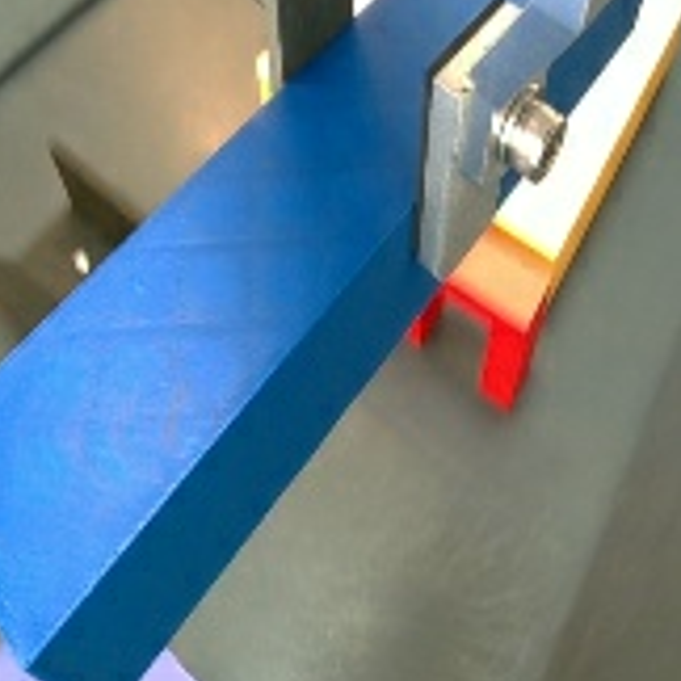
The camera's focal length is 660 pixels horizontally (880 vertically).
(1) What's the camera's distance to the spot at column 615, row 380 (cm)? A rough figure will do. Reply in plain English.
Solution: Close to 40 cm.
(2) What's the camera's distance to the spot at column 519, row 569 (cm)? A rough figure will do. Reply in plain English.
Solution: Close to 36 cm.
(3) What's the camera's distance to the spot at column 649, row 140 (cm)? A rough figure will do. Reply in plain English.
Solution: Close to 48 cm.
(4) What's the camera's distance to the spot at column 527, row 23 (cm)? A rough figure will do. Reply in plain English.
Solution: Close to 11 cm.
